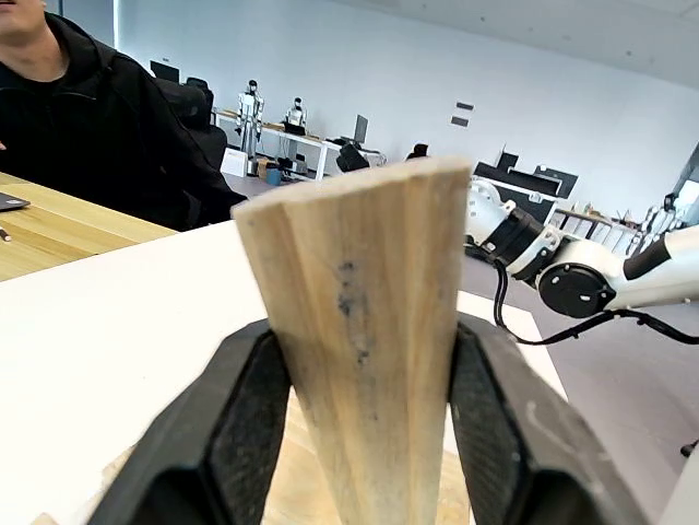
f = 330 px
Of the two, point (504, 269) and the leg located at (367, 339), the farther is point (504, 269).
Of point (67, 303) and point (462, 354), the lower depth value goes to point (462, 354).
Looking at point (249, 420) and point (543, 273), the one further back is point (543, 273).
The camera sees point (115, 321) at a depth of 14.5 inches.
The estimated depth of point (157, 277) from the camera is 18.2 inches.
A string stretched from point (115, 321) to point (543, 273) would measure 18.1 inches.
